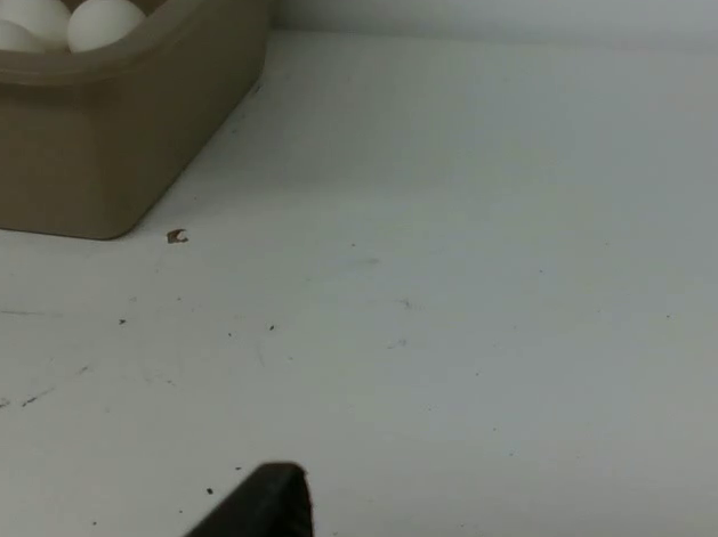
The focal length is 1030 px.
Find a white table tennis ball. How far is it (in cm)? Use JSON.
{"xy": [105, 16], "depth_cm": 50.5}
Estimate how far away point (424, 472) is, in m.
0.322
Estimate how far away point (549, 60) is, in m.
0.566
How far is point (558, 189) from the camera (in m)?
0.458
